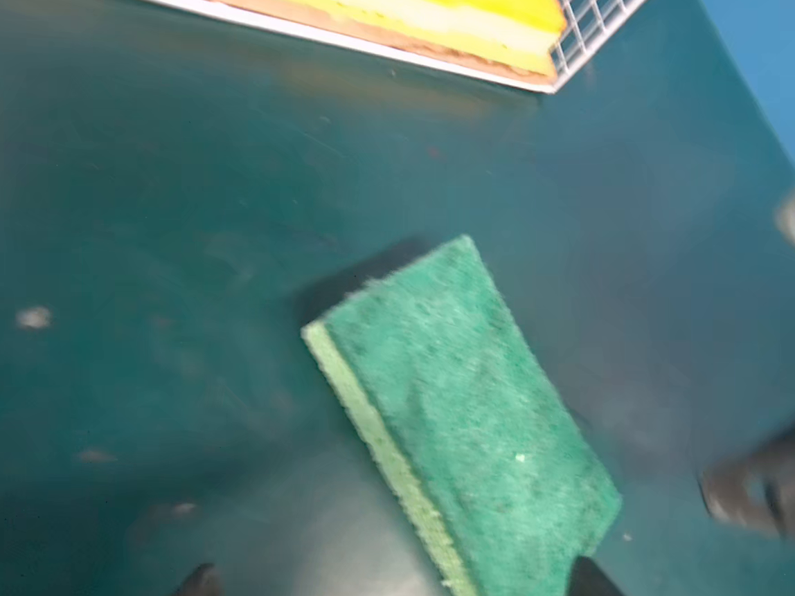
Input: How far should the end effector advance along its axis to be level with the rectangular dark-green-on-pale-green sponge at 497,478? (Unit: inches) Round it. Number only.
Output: 2
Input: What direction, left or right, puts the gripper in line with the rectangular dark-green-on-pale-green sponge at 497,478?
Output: right
